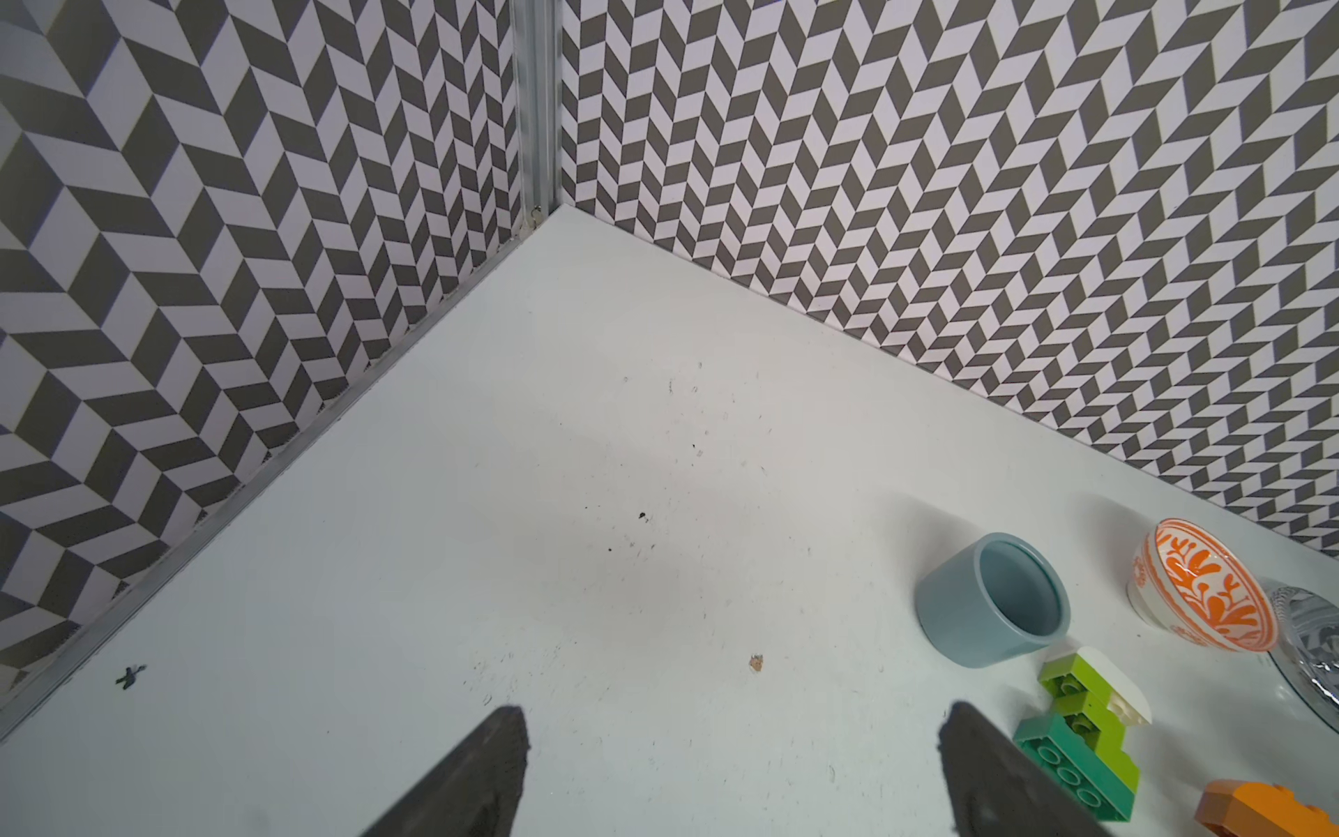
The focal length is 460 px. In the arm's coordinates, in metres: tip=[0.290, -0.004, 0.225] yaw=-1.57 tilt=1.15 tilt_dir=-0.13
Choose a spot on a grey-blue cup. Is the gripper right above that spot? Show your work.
Grey-blue cup: pixel (973, 623)
Going straight down, the gripper lands at: (599, 794)
Offset right in the image: about 0.237 m
Offset up in the image: about 0.095 m
Image right, in the arm's axes = (cos(yaw), sin(yaw)) = (cos(-1.57), sin(-1.57)) = (0.001, -1.000)
Image up, in the arm's axes = (-sin(yaw), cos(yaw)) = (1.000, 0.001)
Move = offset right * image right + offset up * image up = 0.237 * (0.001, -1.000) + 0.095 * (1.000, 0.001) = (0.095, -0.237) m
Target = tip + move = (0.290, -0.004) + (0.095, -0.237) = (0.385, -0.241) m
Distance to move = sqrt(0.095^2 + (-0.237)^2) = 0.255 m
Lined up (within 0.02 m)? 0.255 >= 0.02, so no
